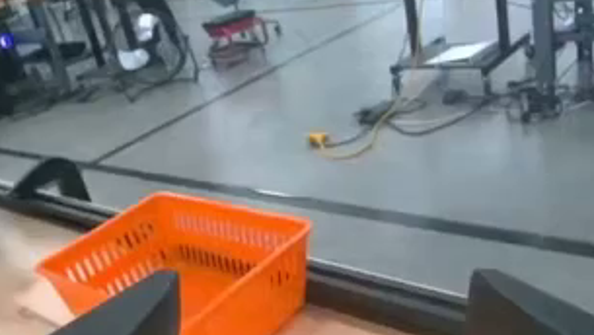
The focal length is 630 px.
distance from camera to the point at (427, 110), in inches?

121.7 in

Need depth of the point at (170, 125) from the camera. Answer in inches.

146.6 in

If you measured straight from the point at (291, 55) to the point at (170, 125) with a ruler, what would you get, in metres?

1.213 m

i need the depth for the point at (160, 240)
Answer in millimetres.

462 mm

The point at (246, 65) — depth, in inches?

179.7 in

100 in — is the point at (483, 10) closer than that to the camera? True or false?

False

